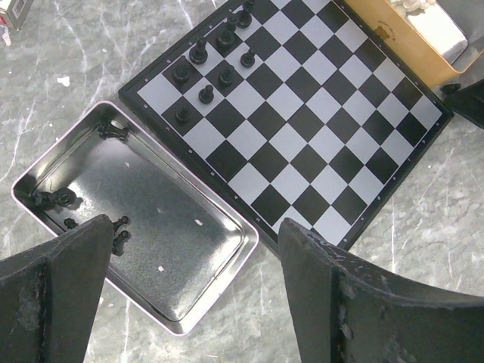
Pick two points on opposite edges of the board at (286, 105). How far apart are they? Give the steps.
True span ≈ 28.2 cm
Endpoints: (202, 22), (384, 203)
Apparent span = √((384 - 202)² + (203 - 22)²) = 257 px
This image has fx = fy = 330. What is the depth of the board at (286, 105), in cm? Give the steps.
Distance = focal length × true span / apparent span = 330 × 28.2 / 257 = 36.2 cm
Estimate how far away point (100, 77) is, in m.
0.34
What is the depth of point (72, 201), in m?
0.31
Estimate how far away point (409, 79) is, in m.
0.39
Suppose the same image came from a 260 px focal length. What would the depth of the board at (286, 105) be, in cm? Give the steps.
Distance = focal length × true span / apparent span = 260 × 28.2 / 257 = 28.5 cm
